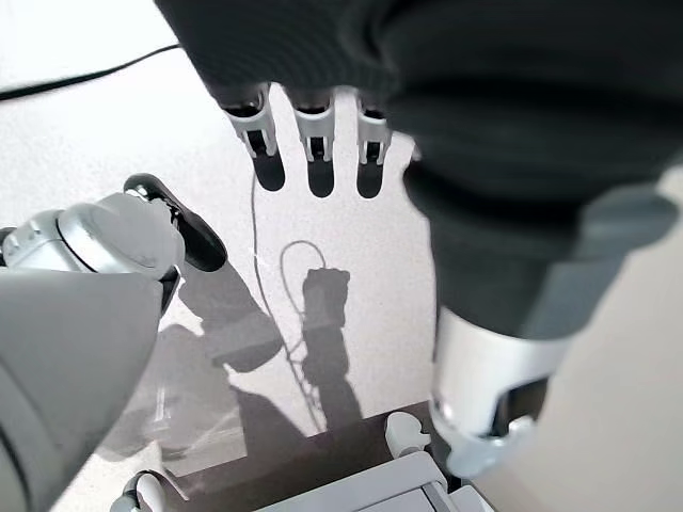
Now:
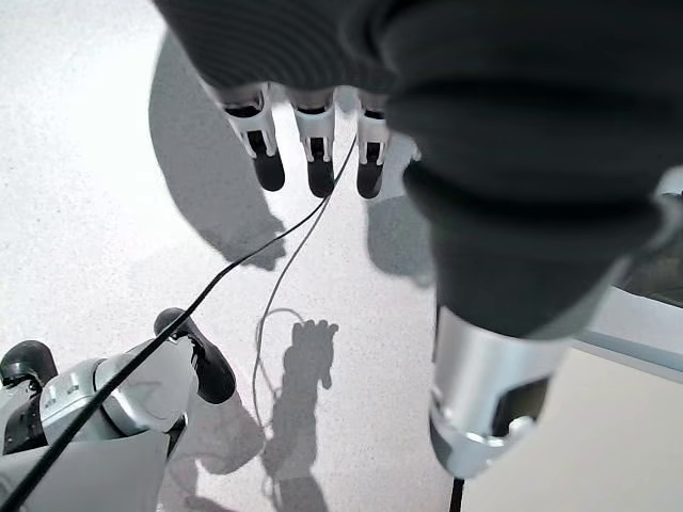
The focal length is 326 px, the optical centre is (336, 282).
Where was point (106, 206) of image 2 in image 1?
[26, 67]
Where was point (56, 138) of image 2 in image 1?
out of view
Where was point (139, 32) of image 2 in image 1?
out of view
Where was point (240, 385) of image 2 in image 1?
[236, 254]
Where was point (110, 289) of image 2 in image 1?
[65, 167]
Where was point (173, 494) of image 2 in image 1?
[200, 362]
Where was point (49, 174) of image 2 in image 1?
out of view
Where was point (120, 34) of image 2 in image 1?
out of view
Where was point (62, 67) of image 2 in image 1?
out of view
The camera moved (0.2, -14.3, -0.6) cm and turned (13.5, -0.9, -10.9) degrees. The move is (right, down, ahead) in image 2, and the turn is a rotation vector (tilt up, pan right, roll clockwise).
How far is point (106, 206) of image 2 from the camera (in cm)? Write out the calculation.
Same point in image 1: (26, 67)
Lens distortion: small
With the camera's turn undone = (26, 67) rotated by (-13.5, 0.9, 10.9) degrees = (107, 121)
Shift in y = 121 - 206 = -85 px
Pixels from centre = 121 - 282 = -161 px
Depth = (focal length * move down - pixels from centre * move ahead) / shift = (326 * (-14.3) - (-161) * (-0.6)) / (-85) = (-4661.8 - 96.6) / (-85) = -4758.4 / (-85) = 56.0 cm
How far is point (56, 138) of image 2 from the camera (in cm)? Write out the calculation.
Same point in image 1: out of view, so can't triangulate
Depth by eye: about 54.7 cm
